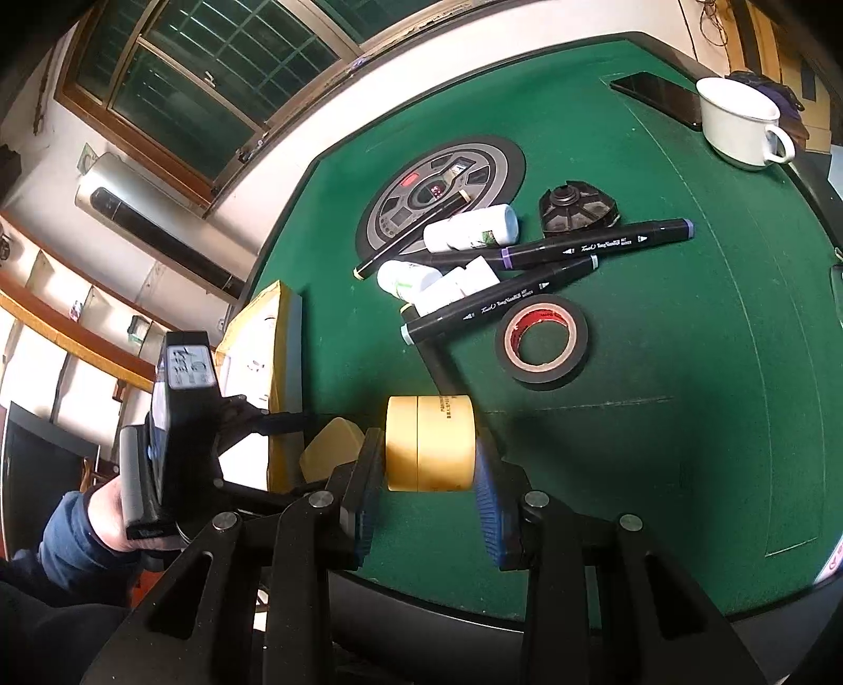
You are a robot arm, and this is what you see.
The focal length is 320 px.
[request] If the camera can't move and both are equally far away, which of the black tape roll at x=540, y=307 or the yellow tape roll at x=428, y=431 would need a more telephoto setting to fill the picture?
[reply] The yellow tape roll
[request] With +z pointing forward from the camera, does the black tape roll at x=540, y=307 have the greater z coordinate compared with the yellow tape roll at x=428, y=431?
[reply] Yes
[request] Stretching a string straight from the camera to each, which of the yellow tape roll at x=428, y=431 or the black tape roll at x=540, y=307 needs more string?
[reply] The black tape roll
